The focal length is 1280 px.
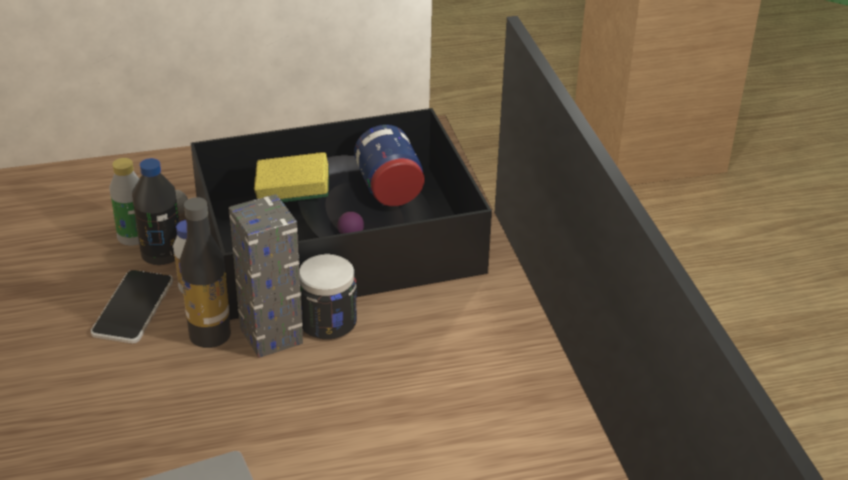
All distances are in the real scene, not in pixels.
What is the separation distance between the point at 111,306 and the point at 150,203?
0.530 ft

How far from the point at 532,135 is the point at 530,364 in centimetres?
53.0

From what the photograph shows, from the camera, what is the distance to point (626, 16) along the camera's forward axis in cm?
322.9

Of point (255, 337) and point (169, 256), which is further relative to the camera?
point (169, 256)

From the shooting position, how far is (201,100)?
2.362m

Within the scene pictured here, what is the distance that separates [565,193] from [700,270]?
1.233m

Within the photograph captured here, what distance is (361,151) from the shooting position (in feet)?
6.581

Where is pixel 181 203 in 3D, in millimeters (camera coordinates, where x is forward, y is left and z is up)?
(2043, 387, 58)

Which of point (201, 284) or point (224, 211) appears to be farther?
point (224, 211)

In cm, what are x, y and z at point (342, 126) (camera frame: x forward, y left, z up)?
(208.3, 13.3, 18.5)

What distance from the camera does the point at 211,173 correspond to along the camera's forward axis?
6.766 feet

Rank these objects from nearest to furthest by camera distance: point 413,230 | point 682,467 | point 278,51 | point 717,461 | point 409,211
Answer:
point 717,461
point 682,467
point 413,230
point 409,211
point 278,51

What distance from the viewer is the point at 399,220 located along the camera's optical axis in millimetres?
2031

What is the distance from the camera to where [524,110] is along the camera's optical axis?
222.2cm

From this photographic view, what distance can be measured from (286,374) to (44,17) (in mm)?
837

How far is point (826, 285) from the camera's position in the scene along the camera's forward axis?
316.2cm

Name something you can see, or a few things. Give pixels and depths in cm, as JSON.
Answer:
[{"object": "jar", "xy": [328, 297], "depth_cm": 178.7}, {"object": "phone", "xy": [132, 306], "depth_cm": 187.5}]

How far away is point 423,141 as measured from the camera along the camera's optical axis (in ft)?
7.047
